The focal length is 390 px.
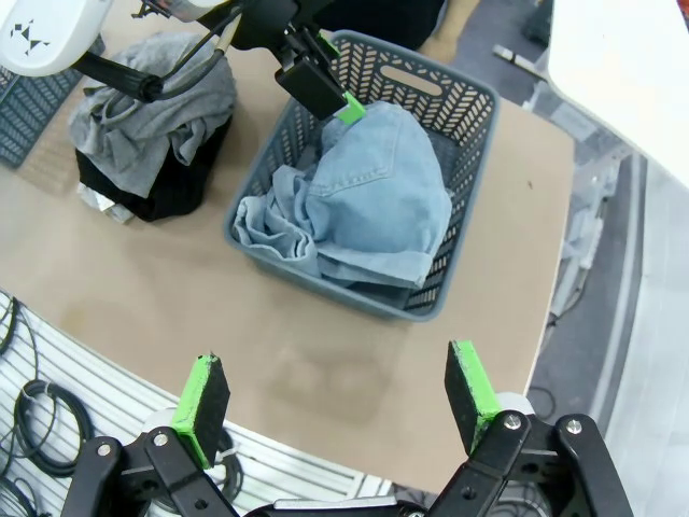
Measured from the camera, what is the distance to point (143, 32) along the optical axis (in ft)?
1.80

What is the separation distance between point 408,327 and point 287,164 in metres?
0.25

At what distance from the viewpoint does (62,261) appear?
0.45 meters

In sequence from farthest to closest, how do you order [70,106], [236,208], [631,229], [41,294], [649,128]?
[631,229], [649,128], [70,106], [41,294], [236,208]

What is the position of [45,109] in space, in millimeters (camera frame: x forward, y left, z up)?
(474, 499, 268)

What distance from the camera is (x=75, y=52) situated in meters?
0.18

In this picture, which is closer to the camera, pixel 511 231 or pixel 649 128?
pixel 511 231

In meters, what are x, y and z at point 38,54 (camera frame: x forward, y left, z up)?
(0.160, 0.191, 0.134)

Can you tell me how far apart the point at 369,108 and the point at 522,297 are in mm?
317

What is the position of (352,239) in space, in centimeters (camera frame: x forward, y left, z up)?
(39.1, -0.7, 3.1)

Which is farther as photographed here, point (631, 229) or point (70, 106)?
point (631, 229)

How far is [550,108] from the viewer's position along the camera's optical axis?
1.57 meters

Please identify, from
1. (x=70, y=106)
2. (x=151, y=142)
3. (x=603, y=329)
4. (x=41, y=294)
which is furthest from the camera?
(x=603, y=329)

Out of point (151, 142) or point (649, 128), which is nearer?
point (151, 142)

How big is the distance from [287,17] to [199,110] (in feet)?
0.69

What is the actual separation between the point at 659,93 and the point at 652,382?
1.06 m

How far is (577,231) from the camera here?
4.727ft

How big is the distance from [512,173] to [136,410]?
0.70 meters

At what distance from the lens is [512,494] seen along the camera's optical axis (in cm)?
127.1

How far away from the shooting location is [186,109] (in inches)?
16.05

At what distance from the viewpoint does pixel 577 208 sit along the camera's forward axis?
150.3 centimetres

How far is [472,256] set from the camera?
50.4 centimetres

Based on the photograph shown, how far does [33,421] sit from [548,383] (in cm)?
161.1
